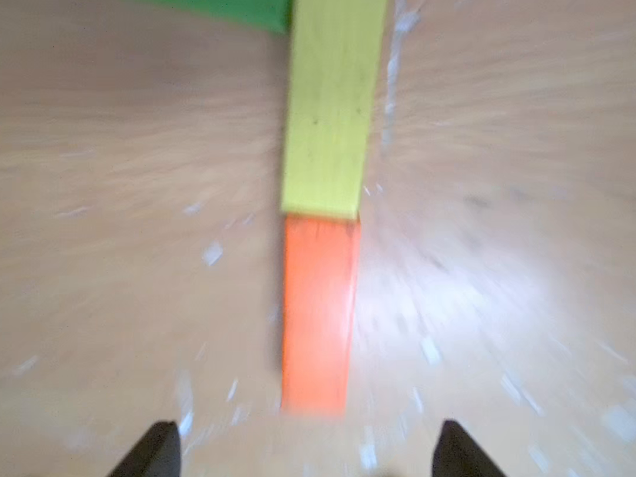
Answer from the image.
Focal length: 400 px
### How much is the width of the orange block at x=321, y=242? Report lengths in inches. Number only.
1.2

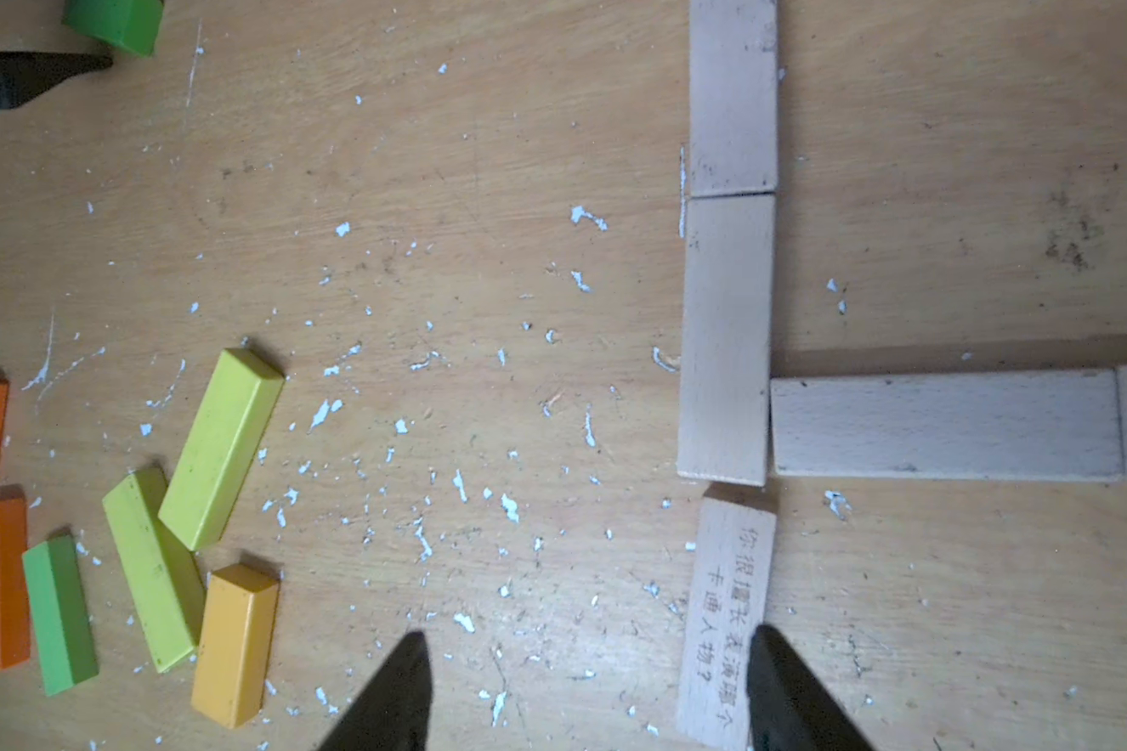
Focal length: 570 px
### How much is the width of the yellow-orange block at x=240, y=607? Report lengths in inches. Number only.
1.3

